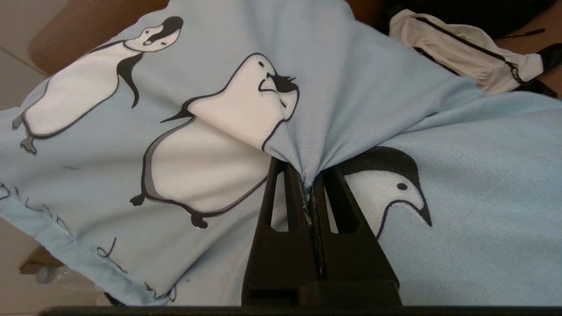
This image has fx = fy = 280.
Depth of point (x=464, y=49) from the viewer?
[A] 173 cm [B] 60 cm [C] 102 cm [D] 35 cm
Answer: B
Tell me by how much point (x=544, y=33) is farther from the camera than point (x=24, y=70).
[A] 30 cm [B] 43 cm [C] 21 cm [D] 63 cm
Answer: C
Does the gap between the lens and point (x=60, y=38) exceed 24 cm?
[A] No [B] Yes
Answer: B
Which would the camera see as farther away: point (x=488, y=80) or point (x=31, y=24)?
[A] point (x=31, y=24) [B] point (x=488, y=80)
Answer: B
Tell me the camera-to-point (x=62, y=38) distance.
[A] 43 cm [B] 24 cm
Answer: A
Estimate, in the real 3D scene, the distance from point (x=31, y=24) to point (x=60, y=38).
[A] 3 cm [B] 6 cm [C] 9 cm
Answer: A
